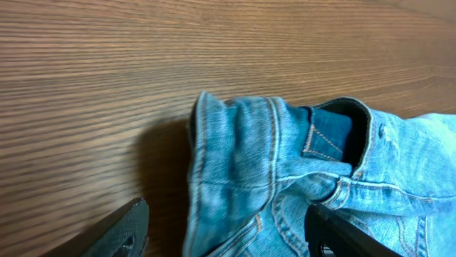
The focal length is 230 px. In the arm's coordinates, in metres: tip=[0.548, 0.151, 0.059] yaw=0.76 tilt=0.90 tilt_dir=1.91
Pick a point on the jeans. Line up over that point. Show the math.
Jeans: at (335, 153)
Going straight down, the gripper lands at: (197, 210)
Error right in the image ~ 0.085 m
Error up in the image ~ 0.036 m
Image right, in the arm's axes = (cos(yaw), sin(yaw)) = (cos(0.76), sin(0.76)) = (0.725, 0.689)
Image up, in the arm's axes = (-sin(yaw), cos(yaw)) = (-0.689, 0.725)
Move = error right * image right + error up * image up = 0.085 * (0.725, 0.689) + 0.036 * (-0.689, 0.725) = (0.037, 0.085) m
Goal = tip + move = (0.548, 0.151) + (0.037, 0.085) = (0.585, 0.236) m
Distance to move = sqrt(0.037**2 + 0.085**2) = 0.093 m
Lined up before moving (within 0.02 m)? 0.093 >= 0.02, so no
